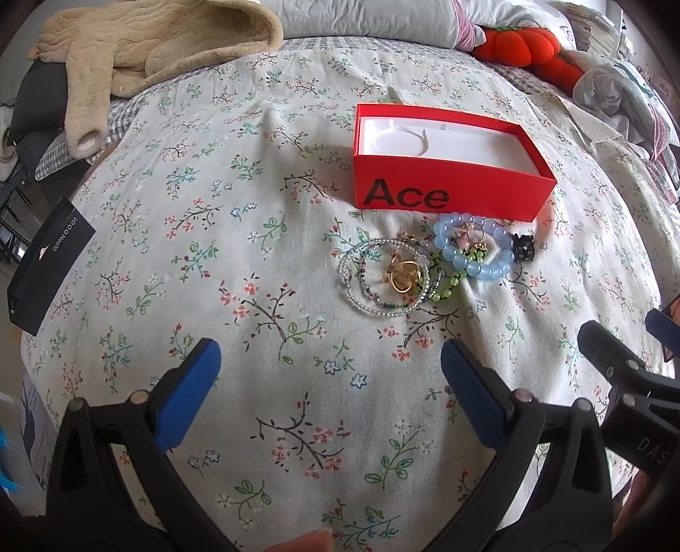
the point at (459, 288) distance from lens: 0.172 m
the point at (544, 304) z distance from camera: 0.154 m
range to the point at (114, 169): 0.300 m
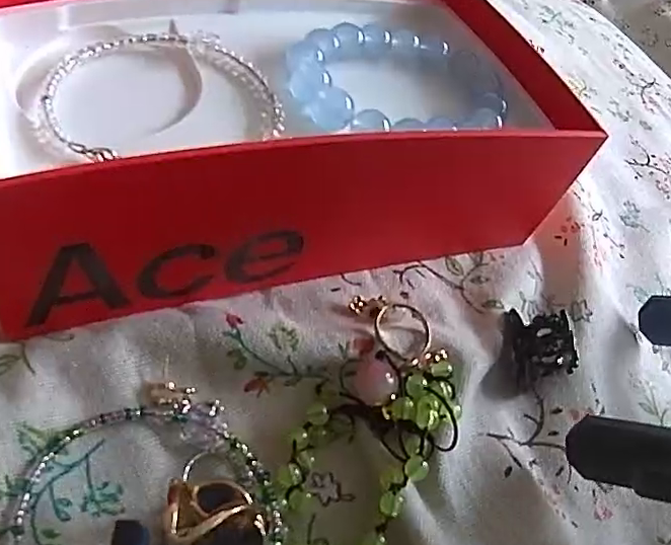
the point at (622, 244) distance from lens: 0.257 m
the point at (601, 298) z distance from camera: 0.217 m
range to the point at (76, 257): 0.125 m
